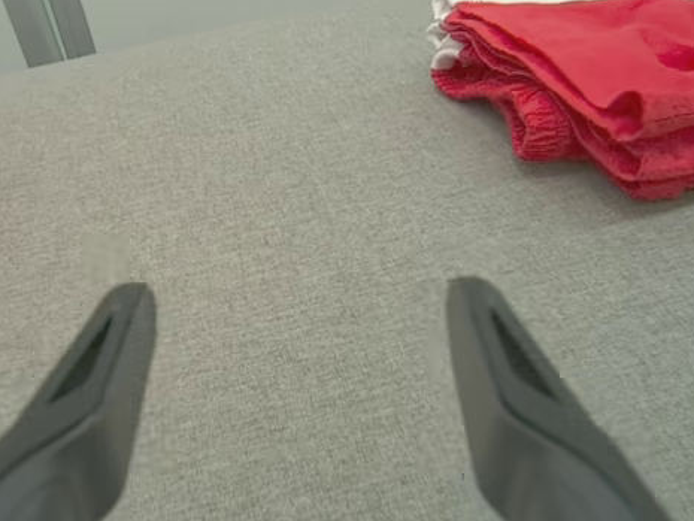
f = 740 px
Q: Between the spot at 266,97 and the spot at 96,503, how far is it (mm)? Tell me briefly.
A: roughly 325 mm
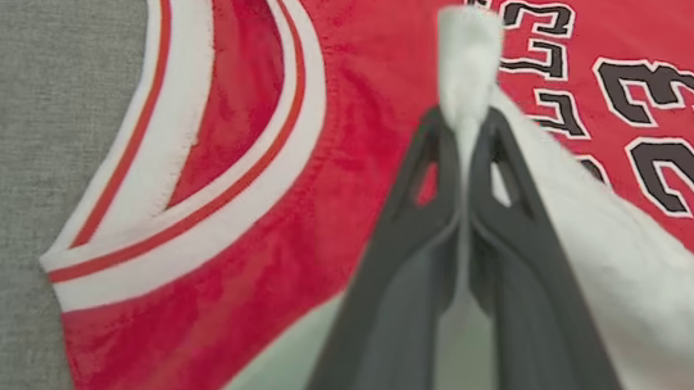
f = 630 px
Q: Between the spot at 652,150 and the spot at 78,118, how far is it (mm)? Tell me briefly.
A: roughly 230 mm
